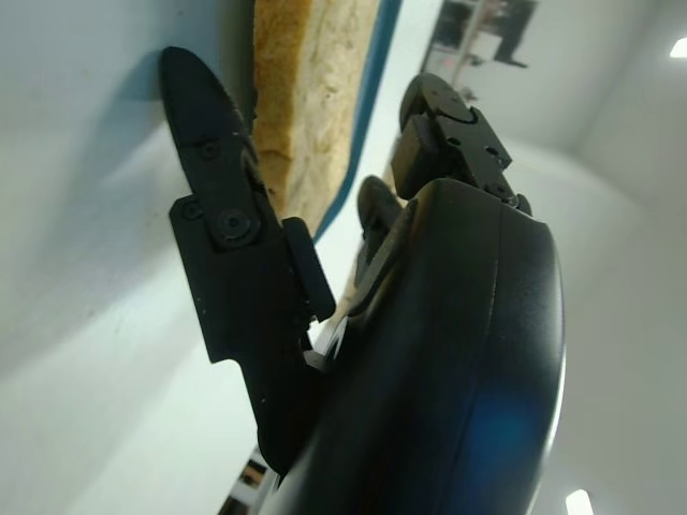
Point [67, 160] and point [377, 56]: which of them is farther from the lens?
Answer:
Point [377, 56].
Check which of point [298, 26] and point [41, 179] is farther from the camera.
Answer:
Point [298, 26].
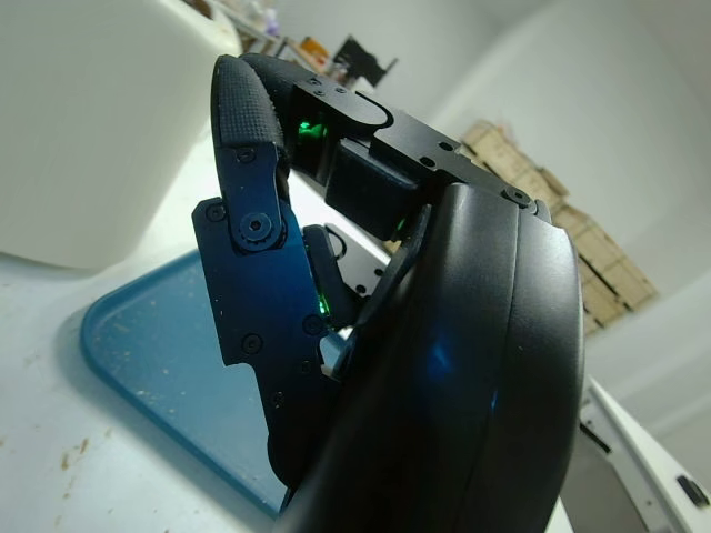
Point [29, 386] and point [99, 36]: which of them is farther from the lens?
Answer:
Point [29, 386].
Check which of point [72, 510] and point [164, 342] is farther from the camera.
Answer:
Point [164, 342].
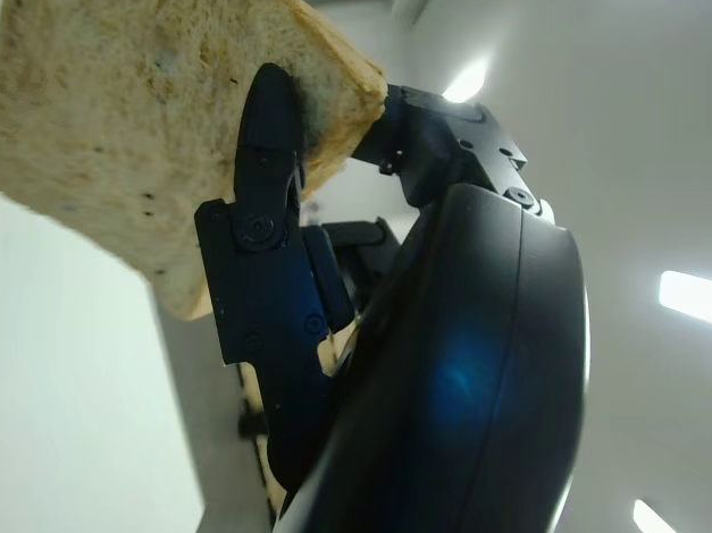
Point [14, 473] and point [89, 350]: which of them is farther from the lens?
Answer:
Point [89, 350].
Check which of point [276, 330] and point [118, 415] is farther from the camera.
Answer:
Point [118, 415].
